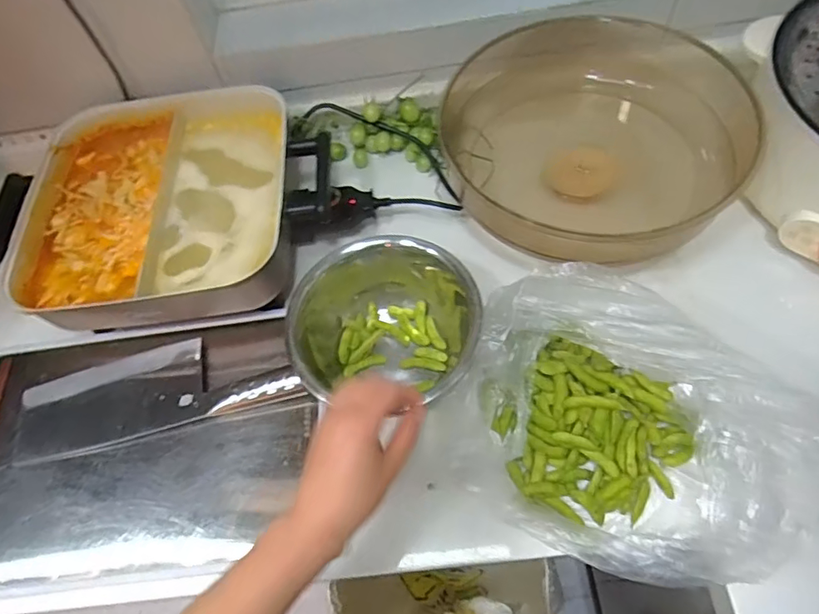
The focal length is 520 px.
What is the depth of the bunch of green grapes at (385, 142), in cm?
72.6
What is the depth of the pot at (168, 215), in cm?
64.6
